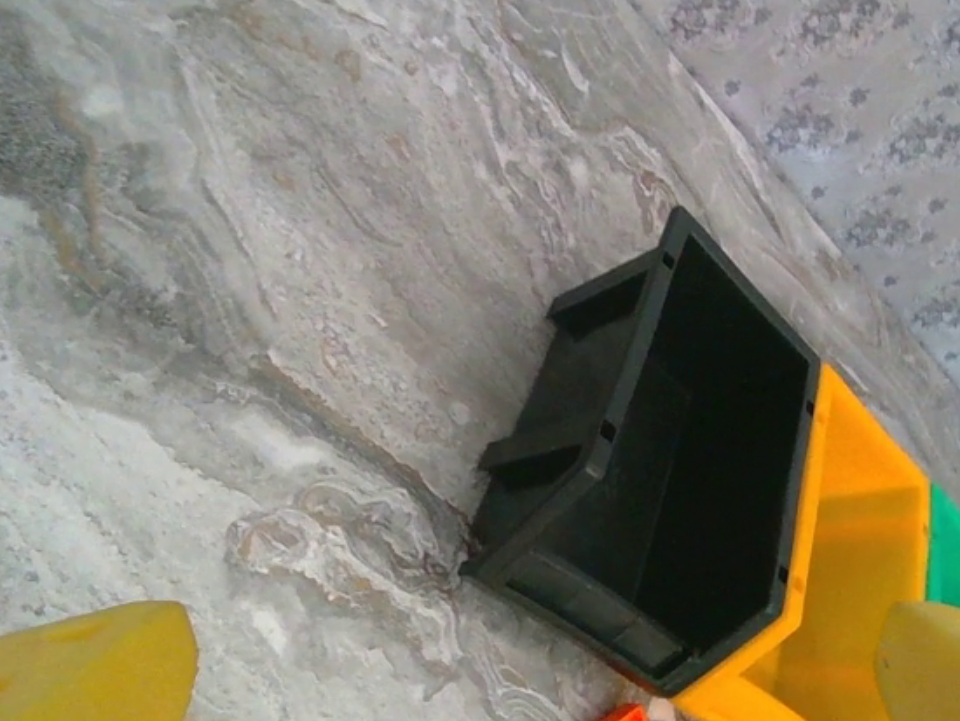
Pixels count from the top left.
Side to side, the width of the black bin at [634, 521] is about 5.2 inches.
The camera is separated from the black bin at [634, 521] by 13.8 inches.
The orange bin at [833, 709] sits 14.1 inches from the camera.
